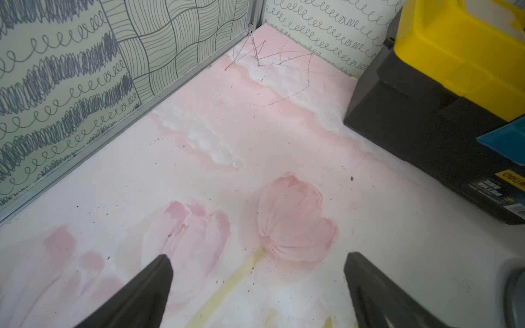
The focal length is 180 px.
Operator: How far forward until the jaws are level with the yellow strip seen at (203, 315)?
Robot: Around 1.3 in to go.
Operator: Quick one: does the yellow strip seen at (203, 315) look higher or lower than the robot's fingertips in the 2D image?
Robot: The yellow strip seen at (203, 315) is lower in the 2D image.
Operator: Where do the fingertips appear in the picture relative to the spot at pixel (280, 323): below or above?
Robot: In the picture, the fingertips are above the spot at pixel (280, 323).
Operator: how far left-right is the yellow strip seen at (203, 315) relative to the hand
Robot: It's 2.2 in to the left.
